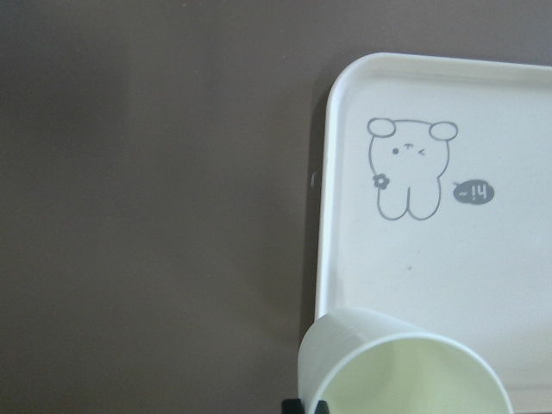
Guess how far point (126, 256) is from the lens. Measure in m. Round it.
Answer: 0.24 meters
From the camera, how far is point (293, 227), in m? Round it.
Answer: 0.25 meters
the depth at point (397, 116), in m? Round it.
Answer: 0.25 meters
Along the viewing direction, how far away is point (384, 82), in m? Round it.
Answer: 0.25 meters
Work out how far point (296, 109) is from the camera's viewpoint. Measure in m. Round it.
Answer: 0.25 meters
Camera-to-point (492, 302) range, in m? Round it.
Answer: 0.27 meters
how far away is point (203, 76) from the camera in this shot
Measure in m. Round it.
Answer: 0.24 meters
